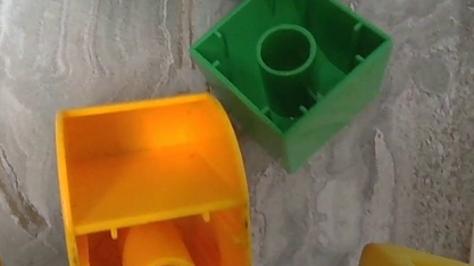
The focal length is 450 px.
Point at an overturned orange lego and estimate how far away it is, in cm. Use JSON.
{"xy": [154, 214], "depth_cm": 7.4}
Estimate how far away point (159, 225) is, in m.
0.084
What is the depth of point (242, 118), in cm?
10.8
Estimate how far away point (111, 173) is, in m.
0.089
